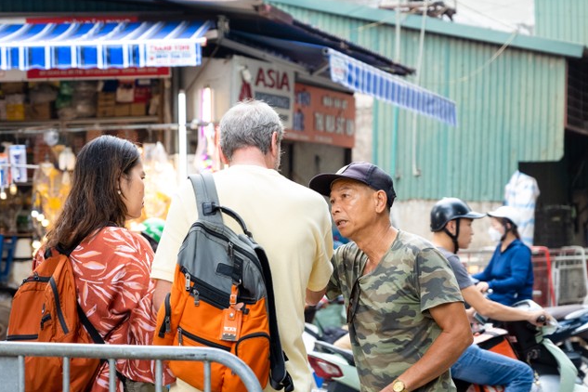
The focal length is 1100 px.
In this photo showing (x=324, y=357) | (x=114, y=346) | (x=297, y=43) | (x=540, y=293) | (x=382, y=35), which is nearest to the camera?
(x=114, y=346)

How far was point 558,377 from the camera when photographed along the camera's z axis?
6508 millimetres

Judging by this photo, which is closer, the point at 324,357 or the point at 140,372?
the point at 140,372

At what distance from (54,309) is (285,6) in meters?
13.4

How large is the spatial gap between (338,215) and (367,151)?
13978 mm

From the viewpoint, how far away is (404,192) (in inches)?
700

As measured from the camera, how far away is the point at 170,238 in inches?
154

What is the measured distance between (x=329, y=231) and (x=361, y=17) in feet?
44.7

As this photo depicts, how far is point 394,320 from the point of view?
159 inches

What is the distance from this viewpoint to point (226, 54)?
1084 cm

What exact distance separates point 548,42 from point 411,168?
3071 millimetres

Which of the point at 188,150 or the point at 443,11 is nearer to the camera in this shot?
the point at 188,150

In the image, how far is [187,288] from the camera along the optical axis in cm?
371

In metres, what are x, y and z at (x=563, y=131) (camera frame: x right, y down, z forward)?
(4.40, -1.05, 18.14)

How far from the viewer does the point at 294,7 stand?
17.1 metres

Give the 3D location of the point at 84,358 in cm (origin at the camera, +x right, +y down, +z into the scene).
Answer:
(-70, 54, 367)

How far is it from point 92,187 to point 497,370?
2.80 meters

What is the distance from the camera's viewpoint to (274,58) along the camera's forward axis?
444 inches

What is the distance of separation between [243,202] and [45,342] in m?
0.86

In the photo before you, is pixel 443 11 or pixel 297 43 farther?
pixel 443 11

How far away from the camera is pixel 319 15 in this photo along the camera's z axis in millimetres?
17581

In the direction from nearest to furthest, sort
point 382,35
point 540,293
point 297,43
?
point 297,43, point 540,293, point 382,35

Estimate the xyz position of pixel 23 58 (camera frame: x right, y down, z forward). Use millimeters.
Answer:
(-2207, -1119, 8976)
